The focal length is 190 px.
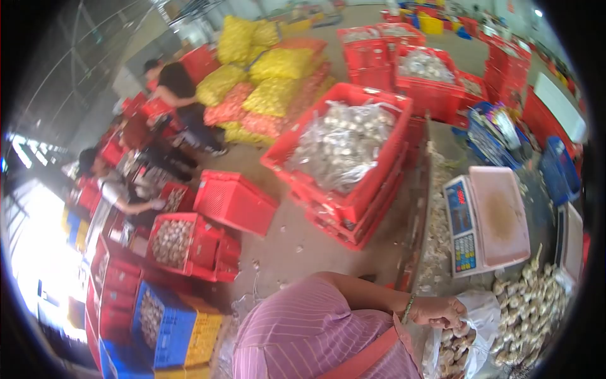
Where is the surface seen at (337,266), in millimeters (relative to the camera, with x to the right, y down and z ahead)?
(263, 552, 1270)

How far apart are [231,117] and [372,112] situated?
4.858 feet

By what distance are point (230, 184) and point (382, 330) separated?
1.222 meters

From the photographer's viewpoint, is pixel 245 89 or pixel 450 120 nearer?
pixel 450 120

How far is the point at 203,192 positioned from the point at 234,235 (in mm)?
490

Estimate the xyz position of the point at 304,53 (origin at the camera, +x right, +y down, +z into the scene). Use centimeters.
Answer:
(5.0, -135.1, 160.1)

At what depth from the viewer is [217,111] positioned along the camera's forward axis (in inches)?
70.86

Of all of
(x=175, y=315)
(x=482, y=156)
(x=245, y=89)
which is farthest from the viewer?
(x=245, y=89)

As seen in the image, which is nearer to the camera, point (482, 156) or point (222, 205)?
point (482, 156)

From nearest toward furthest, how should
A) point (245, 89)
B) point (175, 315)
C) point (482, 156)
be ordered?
1. point (482, 156)
2. point (175, 315)
3. point (245, 89)

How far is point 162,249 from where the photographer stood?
4.100 feet

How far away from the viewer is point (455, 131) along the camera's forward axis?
0.644 metres

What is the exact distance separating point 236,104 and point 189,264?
1522 millimetres

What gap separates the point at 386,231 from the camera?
133.3 centimetres

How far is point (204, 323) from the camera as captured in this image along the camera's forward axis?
3.417 ft

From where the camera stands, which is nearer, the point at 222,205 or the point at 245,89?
the point at 222,205

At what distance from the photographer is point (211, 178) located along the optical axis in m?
1.376

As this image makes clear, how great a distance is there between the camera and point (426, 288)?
0.449 metres

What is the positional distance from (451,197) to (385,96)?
58.6 cm

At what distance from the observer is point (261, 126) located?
178.1cm

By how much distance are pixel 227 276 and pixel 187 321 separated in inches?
21.68

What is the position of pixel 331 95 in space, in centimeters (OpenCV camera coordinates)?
(16.6, -48.8, 93.1)

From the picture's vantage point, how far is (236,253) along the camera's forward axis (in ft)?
5.281
